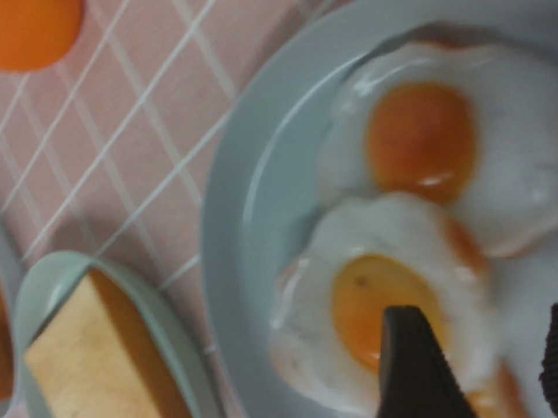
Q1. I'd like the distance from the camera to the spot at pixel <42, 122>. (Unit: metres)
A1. 0.303

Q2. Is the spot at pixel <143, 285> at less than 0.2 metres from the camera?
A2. no

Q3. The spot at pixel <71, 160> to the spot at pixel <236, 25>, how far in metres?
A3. 0.141

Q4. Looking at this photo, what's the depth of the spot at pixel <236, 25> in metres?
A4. 0.199

